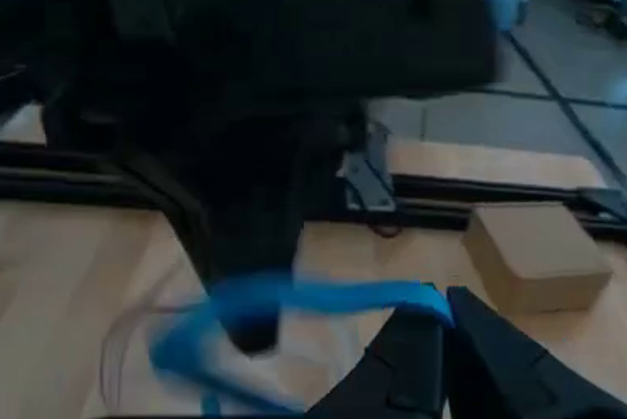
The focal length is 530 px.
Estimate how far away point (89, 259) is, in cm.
46.9
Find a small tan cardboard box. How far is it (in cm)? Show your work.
Location: (540, 266)
Edge pixels: (473, 259), (602, 255)
Span in the image = √((602 - 473)² + (259 - 255)²) = 129 px
Physical span ≈ 12.4 cm
Depth = focal length · physical span / span in the image = 530 · 12.4 / 129 = 50.9 cm
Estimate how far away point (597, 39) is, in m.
4.034
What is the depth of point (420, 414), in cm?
5.8
